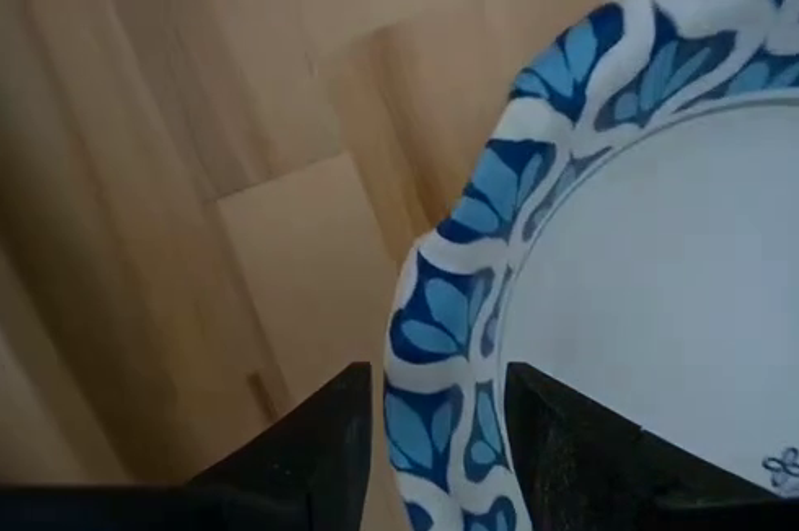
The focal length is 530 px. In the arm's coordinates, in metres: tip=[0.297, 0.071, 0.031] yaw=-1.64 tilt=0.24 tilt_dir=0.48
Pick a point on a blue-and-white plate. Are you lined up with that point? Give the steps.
Blue-and-white plate: at (666, 254)
Where the gripper would land: (448, 390)
Gap right in the picture ≈ 0.055 m
Gap up in the picture ≈ 0.027 m
Picture right, in the arm's axes = (cos(yaw), sin(yaw)) = (cos(-1.64), sin(-1.64)) = (-0.069, -0.998)
Picture up, in the arm's axes = (-sin(yaw), cos(yaw)) = (0.998, -0.069)
Move = gap right * picture right + gap up * picture up = 0.055 * (-0.069, -0.998) + 0.027 * (0.998, -0.069) = (0.023, -0.057) m
New position = tip + move = (0.297, 0.071) + (0.023, -0.057) = (0.320, 0.014) m
Distance to move = sqrt(0.023^2 + (-0.057)^2) = 0.061 m
Lined up (within 0.02 m)? 0.061 >= 0.02, so no
